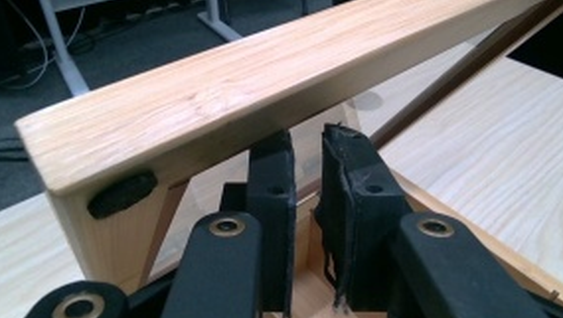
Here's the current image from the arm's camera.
Query: Between the surface at (356, 34) and the surface at (196, 14), which is at greater depth?
a) the surface at (356, 34)
b) the surface at (196, 14)
Result: b)
Query: Distance from the surface at (520, 115) to the surface at (18, 182)?
a) 5.214 m
b) 1.432 m
c) 2.733 m
Result: b)
Query: From this vantage point, how far off is the surface at (370, 164)?
a) 0.369 m
b) 0.179 m
c) 0.762 m
d) 0.087 m
Result: d)
Query: which one is more distant the surface at (202, 109) or the surface at (0, 40)
a) the surface at (202, 109)
b) the surface at (0, 40)
Result: b)
Query: Okay, the surface at (18, 182) versus the surface at (520, 115): which one's closer to the camera?
a) the surface at (18, 182)
b) the surface at (520, 115)
Result: b)
Query: Give the 3D distance separating the surface at (202, 109) and the surface at (356, 34).
a) 0.040 m
b) 0.062 m
Result: a)
Query: Distance of the surface at (370, 164) relative to the surface at (0, 40)?
a) 0.577 m
b) 2.003 m
c) 0.310 m
d) 1.075 m
Result: b)
